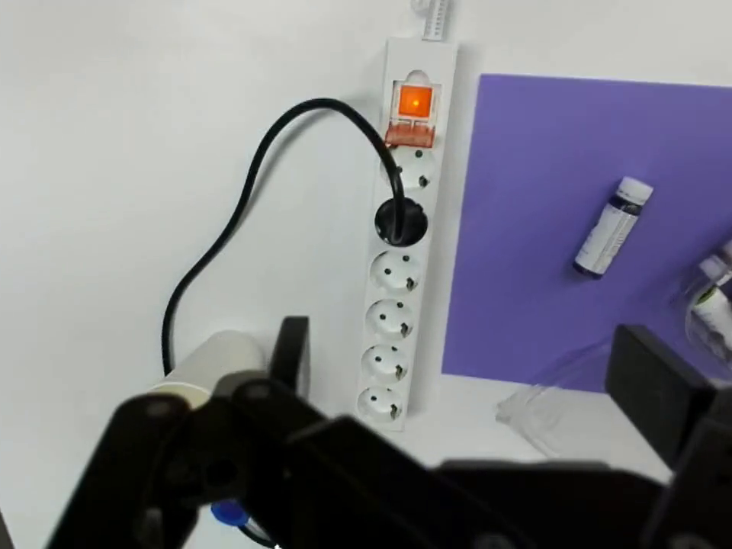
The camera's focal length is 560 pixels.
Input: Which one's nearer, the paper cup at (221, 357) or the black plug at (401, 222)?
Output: The black plug.
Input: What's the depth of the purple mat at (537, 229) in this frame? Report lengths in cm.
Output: It's roughly 44.9 centimetres from the lens.
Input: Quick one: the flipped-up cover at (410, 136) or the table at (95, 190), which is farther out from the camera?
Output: I think the table.
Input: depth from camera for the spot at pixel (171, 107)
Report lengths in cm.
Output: Its depth is about 44.9 centimetres.
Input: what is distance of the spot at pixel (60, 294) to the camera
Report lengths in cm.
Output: About 53.4 centimetres from the camera.
